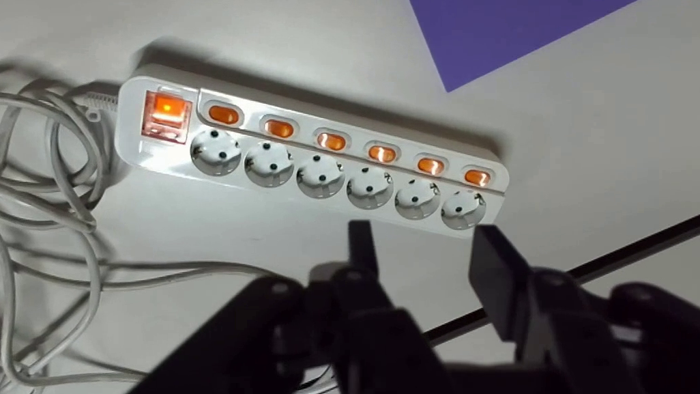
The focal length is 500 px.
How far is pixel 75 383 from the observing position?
0.53 m

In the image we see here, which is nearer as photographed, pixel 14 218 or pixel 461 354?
pixel 14 218

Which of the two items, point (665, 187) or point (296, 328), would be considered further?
point (665, 187)

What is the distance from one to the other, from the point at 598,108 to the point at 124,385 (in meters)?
0.55

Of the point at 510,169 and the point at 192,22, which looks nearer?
the point at 192,22

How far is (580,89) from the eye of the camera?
1.408ft

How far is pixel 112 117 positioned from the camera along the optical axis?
39.0 centimetres

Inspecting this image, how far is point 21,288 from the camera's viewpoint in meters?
0.47

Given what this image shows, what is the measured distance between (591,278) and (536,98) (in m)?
0.21

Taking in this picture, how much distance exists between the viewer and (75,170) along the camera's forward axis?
0.42 m

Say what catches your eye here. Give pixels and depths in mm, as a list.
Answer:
- round socket (369, 188): 426 mm
- desk (591, 156): 461 mm

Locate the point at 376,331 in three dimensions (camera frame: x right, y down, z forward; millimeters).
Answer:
(5, 26, 97)

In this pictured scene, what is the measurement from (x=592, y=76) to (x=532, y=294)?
362 mm

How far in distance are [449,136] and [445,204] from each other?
0.193 feet

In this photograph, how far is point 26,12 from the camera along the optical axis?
1.173ft

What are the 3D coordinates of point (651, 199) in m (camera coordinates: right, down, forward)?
(0.289, 0.003, 0.491)

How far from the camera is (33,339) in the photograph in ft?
1.62

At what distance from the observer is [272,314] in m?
0.11
